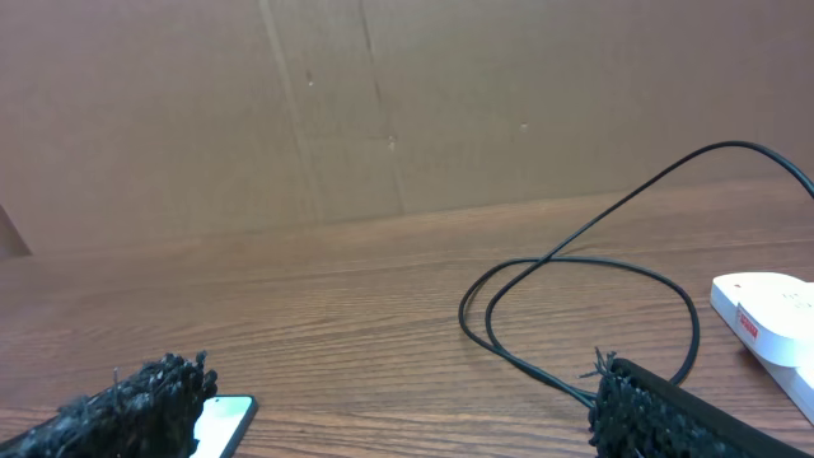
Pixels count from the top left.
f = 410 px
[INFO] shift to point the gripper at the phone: 146 mm to the left, 208 mm down.
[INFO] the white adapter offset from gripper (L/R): 234 mm to the right.
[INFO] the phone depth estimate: 327 mm.
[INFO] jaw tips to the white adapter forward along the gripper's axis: 154 mm.
